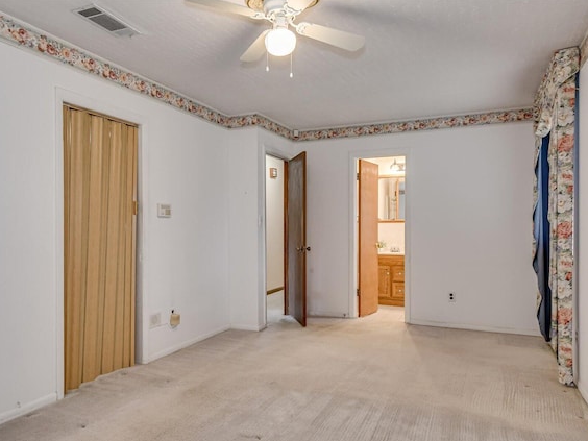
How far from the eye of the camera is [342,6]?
2.45 m

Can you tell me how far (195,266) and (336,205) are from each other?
2042 mm

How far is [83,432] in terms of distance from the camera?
2.42 m

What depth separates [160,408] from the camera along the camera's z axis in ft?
9.01

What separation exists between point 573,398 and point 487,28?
2449 mm

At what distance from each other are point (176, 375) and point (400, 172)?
4483mm

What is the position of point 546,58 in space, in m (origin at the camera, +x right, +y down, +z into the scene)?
(1.86, -1.19, 3.26)

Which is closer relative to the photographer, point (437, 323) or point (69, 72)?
point (69, 72)

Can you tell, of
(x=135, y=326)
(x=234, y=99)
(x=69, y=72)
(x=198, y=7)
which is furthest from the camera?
(x=234, y=99)

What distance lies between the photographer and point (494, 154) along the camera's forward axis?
4756 millimetres

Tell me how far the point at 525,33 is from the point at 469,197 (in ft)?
7.45

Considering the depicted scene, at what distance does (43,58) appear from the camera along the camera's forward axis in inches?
109

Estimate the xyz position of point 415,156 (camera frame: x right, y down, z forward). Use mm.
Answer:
(1405, -737, 5085)

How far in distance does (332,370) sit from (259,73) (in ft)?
8.07

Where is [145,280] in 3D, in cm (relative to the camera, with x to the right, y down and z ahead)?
(-124, 50, 360)

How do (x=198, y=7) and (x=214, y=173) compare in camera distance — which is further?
(x=214, y=173)

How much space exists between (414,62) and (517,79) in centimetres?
108

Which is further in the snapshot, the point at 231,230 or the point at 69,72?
the point at 231,230

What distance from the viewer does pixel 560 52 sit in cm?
307

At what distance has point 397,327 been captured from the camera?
16.0 feet

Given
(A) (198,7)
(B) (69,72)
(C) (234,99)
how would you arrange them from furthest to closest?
(C) (234,99), (B) (69,72), (A) (198,7)

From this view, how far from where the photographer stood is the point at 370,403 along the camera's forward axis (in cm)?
283

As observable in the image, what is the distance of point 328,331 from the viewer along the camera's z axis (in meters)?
4.75
